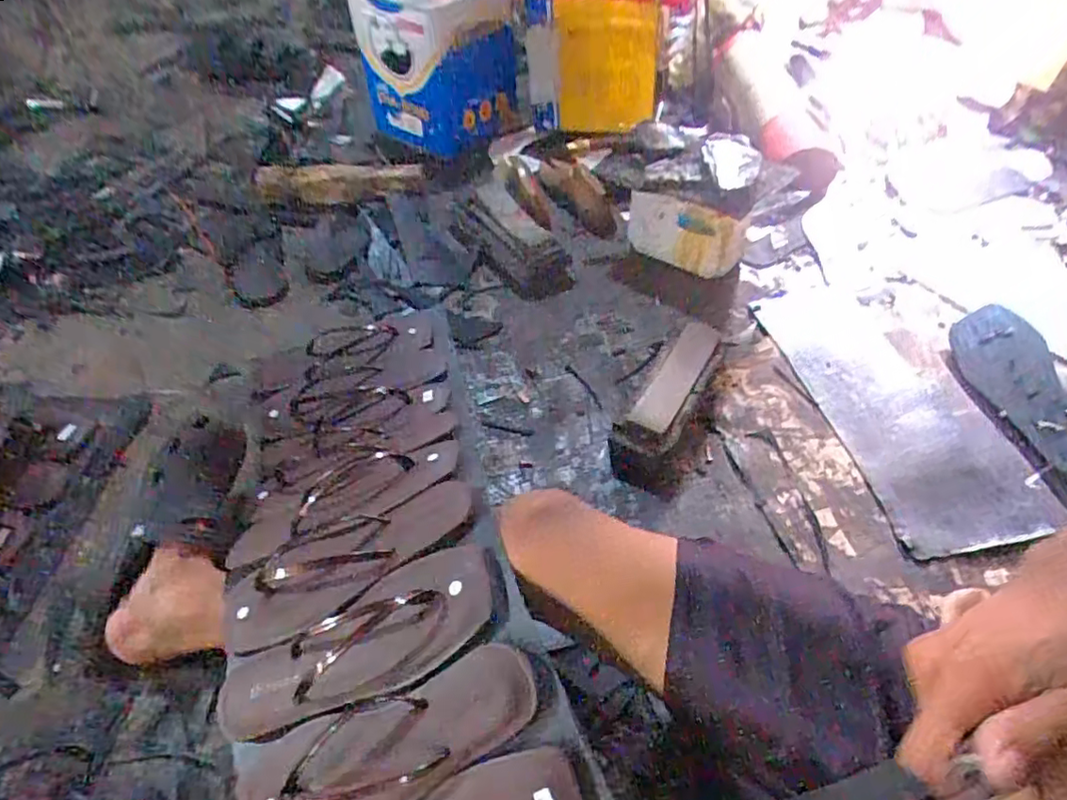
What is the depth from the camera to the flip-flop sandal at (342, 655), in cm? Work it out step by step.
Opposite edges: (220, 724), (501, 577)
True size across the line of sight ≈ 26.2 cm
Size in pixels = √((501 - 220)² + (724 - 577)²) = 317 px
Focal length ≈ 610 px
Depth = focal length × true size / size in pixels = 610 × 26.2 / 317 = 50.4 cm
